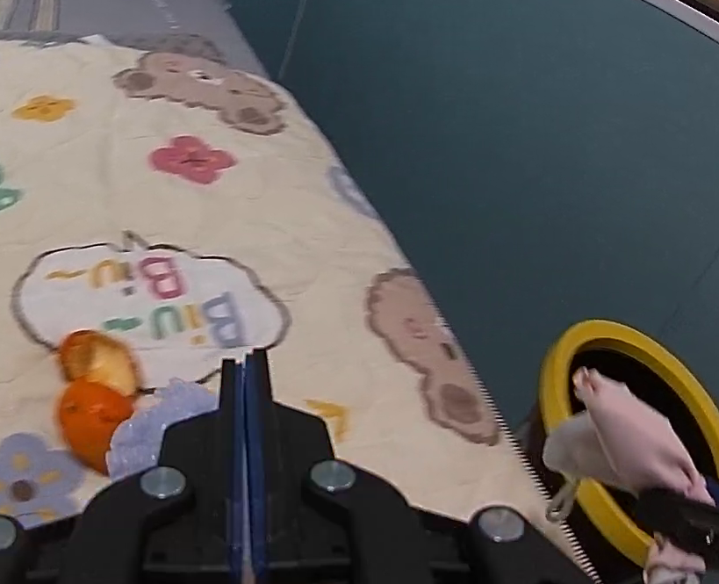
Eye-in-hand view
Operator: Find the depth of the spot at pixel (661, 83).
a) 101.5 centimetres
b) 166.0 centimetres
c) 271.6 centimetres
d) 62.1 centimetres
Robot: d) 62.1 centimetres
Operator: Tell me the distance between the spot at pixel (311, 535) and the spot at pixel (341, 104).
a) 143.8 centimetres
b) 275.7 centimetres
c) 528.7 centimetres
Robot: a) 143.8 centimetres
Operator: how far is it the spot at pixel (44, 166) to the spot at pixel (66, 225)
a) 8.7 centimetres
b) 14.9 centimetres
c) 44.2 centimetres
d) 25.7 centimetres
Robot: a) 8.7 centimetres
